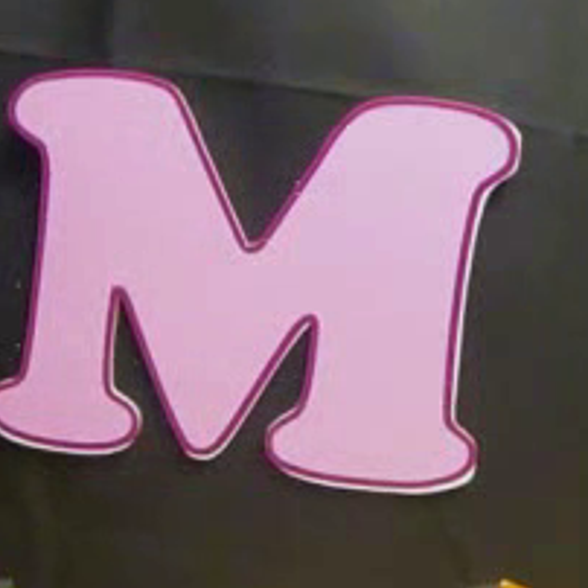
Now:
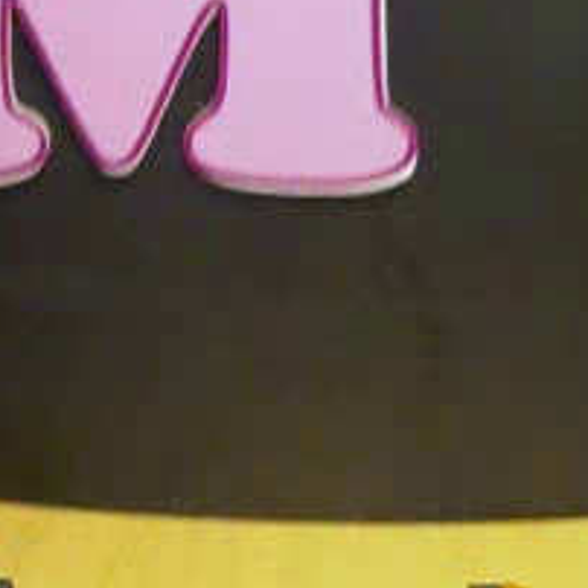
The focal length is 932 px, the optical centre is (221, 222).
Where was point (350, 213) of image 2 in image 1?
[409, 508]
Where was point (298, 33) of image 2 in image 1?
[380, 354]
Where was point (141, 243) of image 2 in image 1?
[214, 518]
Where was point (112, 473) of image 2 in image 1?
out of view
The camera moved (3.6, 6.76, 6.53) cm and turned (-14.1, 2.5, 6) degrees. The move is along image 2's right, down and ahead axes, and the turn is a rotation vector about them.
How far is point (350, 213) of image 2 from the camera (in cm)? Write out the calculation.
Match in image 1: (409, 508)
Lens distortion: too large to triangulate
Estimated depth ≈ 63.8 cm
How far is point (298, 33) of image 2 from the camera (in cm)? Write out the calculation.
Match in image 1: (380, 354)
Lens distortion: too large to triangulate
Estimated depth ≈ 59.3 cm
